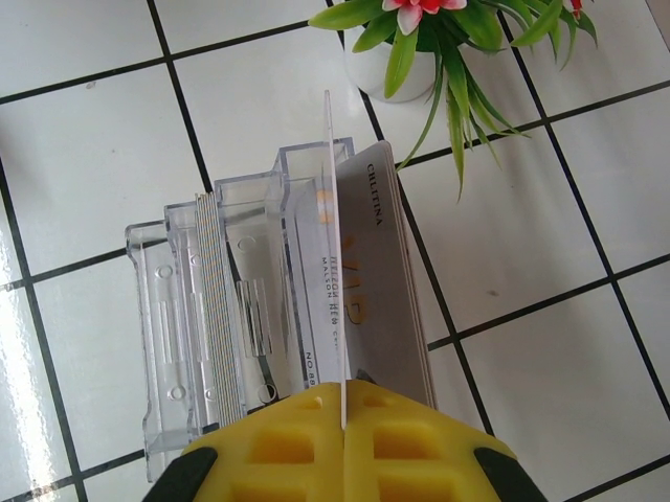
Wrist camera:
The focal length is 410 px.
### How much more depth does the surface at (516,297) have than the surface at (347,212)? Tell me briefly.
The surface at (516,297) is farther from the camera than the surface at (347,212) by 10.4cm.

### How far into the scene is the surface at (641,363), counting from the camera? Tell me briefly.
The z-distance from the camera to the surface at (641,363) is 22.8cm.

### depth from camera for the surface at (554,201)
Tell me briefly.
The distance from the camera to the surface at (554,201) is 23.8cm.

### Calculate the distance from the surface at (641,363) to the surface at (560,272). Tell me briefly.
distance from the surface at (641,363) to the surface at (560,272) is roughly 6.7cm

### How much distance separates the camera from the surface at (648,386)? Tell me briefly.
The surface at (648,386) has a depth from the camera of 22.6cm.

